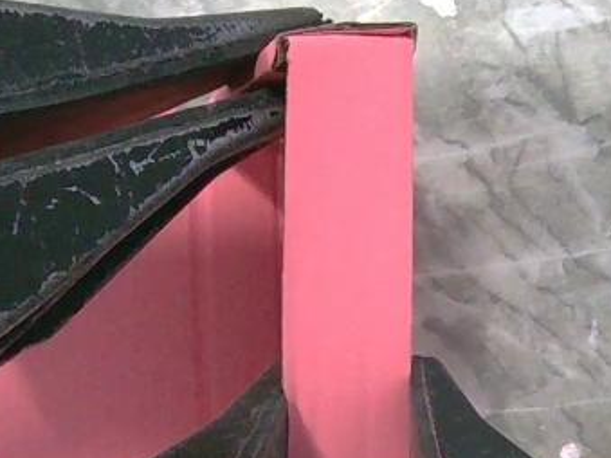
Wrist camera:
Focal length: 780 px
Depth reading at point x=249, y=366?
Looks like 196 mm.
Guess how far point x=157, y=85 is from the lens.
Its depth is about 119 mm.
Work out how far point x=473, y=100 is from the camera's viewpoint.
About 184 mm from the camera.
